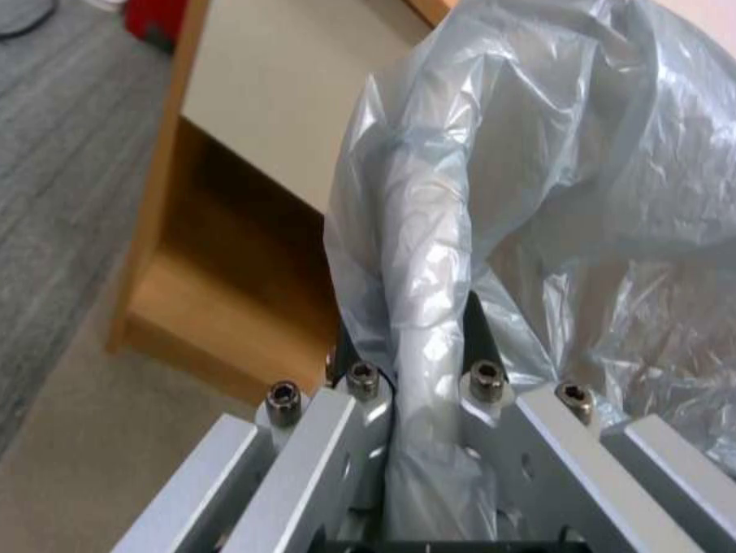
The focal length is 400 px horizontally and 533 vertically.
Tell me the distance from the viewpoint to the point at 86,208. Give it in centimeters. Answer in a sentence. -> From the lens, the point at 86,208 is about 52.5 cm away.
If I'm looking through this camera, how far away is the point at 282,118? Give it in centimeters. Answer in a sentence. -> The camera sees the point at 282,118 at a depth of 30.1 cm.
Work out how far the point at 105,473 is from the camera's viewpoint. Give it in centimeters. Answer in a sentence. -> The estimated depth of the point at 105,473 from the camera is 39.8 cm.
